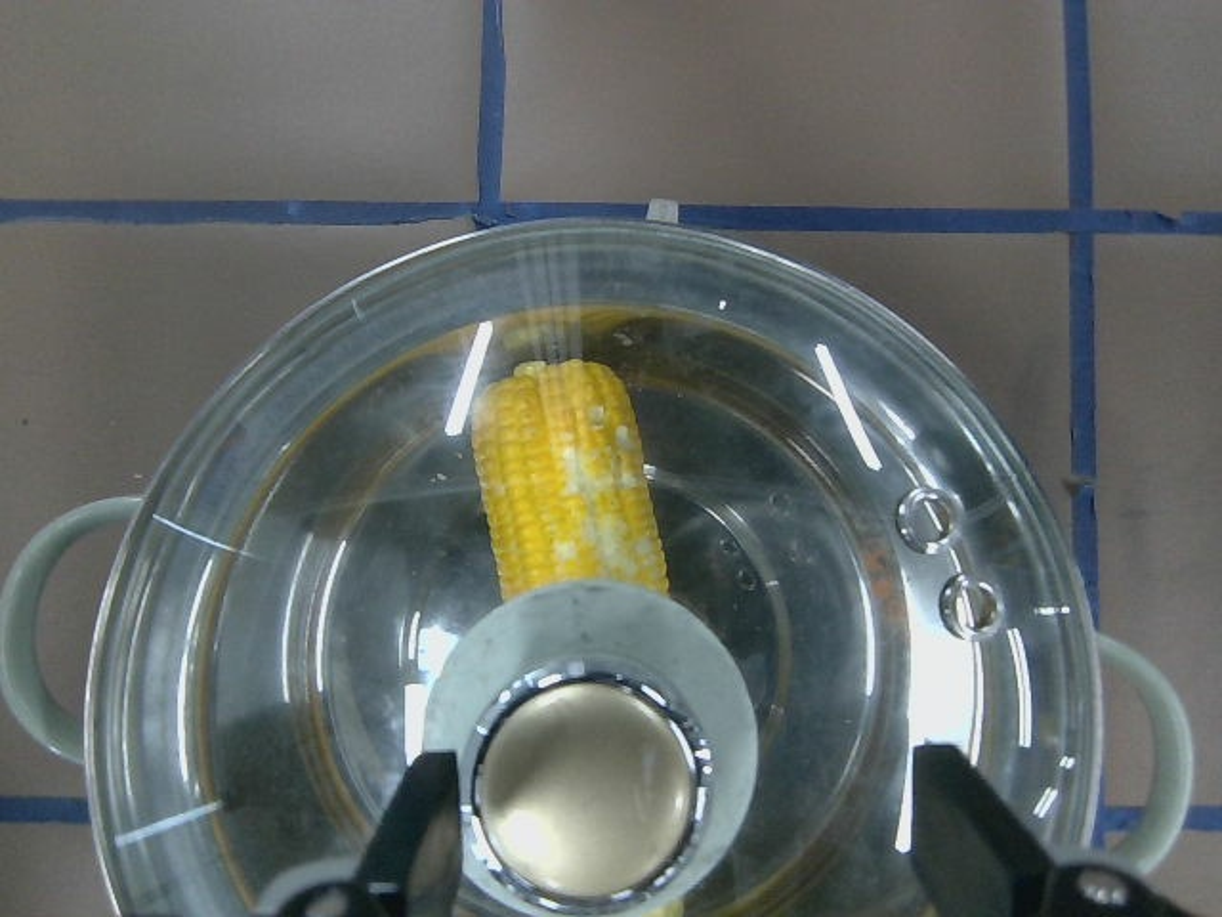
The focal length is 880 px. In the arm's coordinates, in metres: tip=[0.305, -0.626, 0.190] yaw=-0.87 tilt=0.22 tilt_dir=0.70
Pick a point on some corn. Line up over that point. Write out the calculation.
Corn: at (568, 480)
Where the gripper would land: (682, 784)
Gap right in the picture ≈ -0.025 m
Gap up in the picture ≈ 0.065 m
Picture right, in the arm's axes = (cos(yaw), sin(yaw)) = (cos(-0.87), sin(-0.87)) = (0.645, -0.764)
Picture up, in the arm's axes = (-sin(yaw), cos(yaw)) = (0.764, 0.645)
Move = gap right · picture right + gap up · picture up = -0.025 · (0.645, -0.764) + 0.065 · (0.764, 0.645) = (0.034, 0.061) m
Goal = tip + move = (0.305, -0.626) + (0.034, 0.061) = (0.339, -0.565) m
Length of the move = √(0.034² + 0.061²) = 0.070 m
Lined up before moving (within 0.02 m)? 0.070 ≥ 0.02, so no
